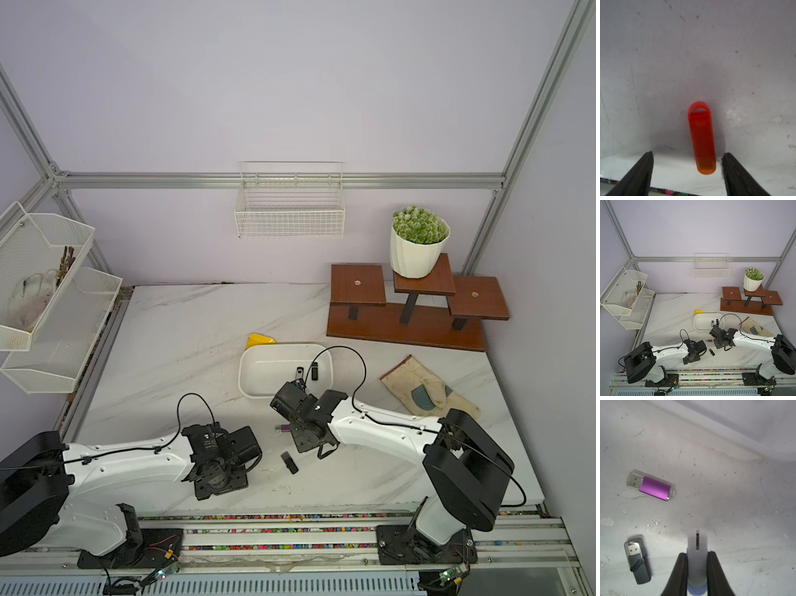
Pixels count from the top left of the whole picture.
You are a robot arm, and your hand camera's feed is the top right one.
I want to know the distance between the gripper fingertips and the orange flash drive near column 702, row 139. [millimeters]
23 millimeters.

